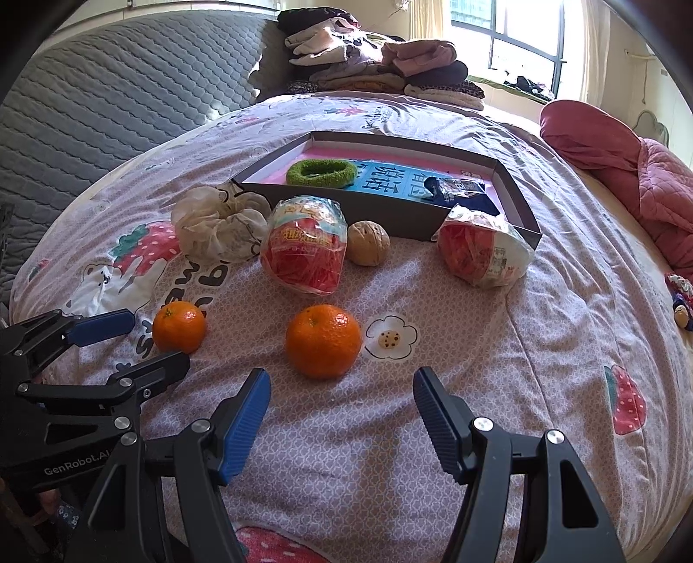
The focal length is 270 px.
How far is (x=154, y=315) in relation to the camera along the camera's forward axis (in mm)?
166

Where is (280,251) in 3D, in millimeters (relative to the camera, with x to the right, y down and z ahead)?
(-36, -29, 144)

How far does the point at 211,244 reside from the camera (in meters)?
0.18

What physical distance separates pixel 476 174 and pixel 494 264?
0.826 ft

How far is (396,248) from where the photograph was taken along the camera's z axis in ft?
0.65

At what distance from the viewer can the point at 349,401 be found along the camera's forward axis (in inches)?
5.04

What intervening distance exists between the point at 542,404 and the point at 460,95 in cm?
130.7

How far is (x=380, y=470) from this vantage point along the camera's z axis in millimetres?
104

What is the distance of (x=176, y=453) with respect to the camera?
5.8 cm

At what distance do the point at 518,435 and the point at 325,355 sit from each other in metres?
0.09

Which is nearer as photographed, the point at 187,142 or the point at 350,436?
the point at 350,436

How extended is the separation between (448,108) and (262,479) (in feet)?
3.18

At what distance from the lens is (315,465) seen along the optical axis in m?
0.10

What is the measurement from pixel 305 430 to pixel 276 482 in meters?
0.03

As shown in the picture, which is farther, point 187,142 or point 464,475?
point 187,142

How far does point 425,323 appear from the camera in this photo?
0.16 metres

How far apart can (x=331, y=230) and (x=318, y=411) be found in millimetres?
101

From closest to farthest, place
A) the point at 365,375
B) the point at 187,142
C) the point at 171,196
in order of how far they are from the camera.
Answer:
the point at 365,375
the point at 171,196
the point at 187,142

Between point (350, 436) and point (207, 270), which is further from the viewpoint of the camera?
point (207, 270)

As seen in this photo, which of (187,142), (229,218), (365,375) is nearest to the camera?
(365,375)

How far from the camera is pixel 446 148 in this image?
326 mm

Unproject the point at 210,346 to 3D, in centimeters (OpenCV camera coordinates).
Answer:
(-8.4, 2.8, 15.2)

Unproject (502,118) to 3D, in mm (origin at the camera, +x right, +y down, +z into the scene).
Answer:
(681, -794, 779)
